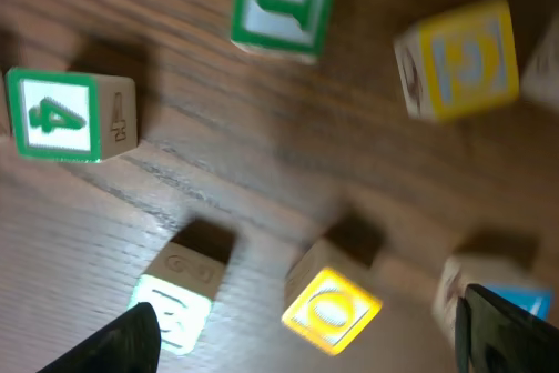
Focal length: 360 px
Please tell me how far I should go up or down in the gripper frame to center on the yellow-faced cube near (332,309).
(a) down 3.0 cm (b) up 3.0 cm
a

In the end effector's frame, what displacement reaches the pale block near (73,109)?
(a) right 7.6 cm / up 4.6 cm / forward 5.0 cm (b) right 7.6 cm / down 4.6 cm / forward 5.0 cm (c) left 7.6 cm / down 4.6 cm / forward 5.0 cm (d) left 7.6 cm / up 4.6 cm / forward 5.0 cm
d

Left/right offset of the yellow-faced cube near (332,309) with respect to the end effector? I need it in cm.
right 1.3 cm

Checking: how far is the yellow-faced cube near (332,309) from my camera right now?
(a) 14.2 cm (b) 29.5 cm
a

